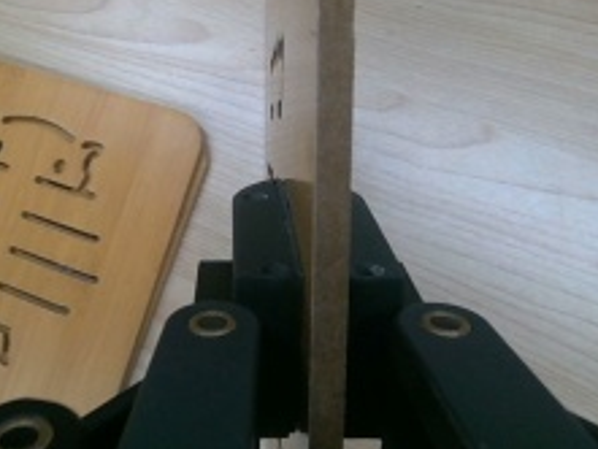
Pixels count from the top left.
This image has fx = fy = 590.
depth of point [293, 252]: 8.8 cm.
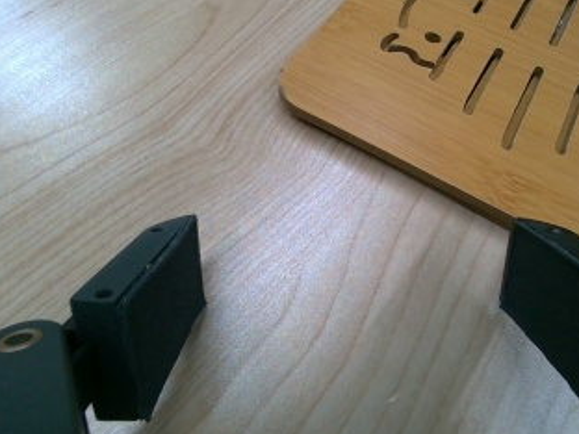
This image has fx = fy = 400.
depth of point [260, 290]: 10.5 cm.
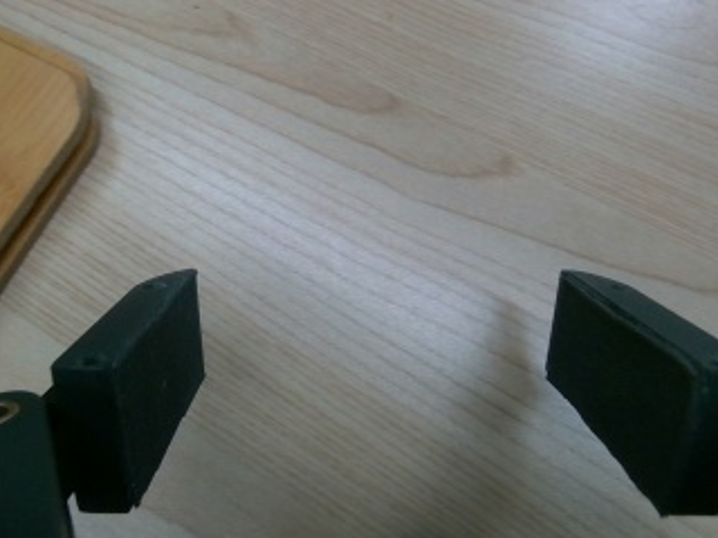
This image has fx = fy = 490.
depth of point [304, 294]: 11.5 cm.
